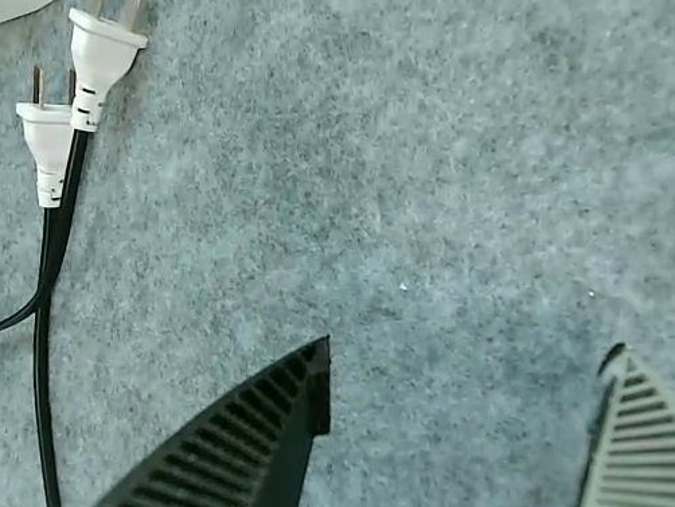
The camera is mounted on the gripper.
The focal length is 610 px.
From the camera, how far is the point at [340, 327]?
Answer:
It's 16.4 cm away.
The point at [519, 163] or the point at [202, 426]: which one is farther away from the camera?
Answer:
The point at [519, 163], I'd say.
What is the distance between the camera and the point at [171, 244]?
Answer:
Its depth is about 20.4 cm.
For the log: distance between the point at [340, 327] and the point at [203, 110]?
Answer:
It's about 8.3 cm.
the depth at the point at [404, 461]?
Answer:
About 15.3 cm from the camera.
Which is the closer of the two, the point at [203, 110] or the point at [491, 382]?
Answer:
Closer: the point at [491, 382]
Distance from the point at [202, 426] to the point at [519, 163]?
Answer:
Approximately 8.6 cm.
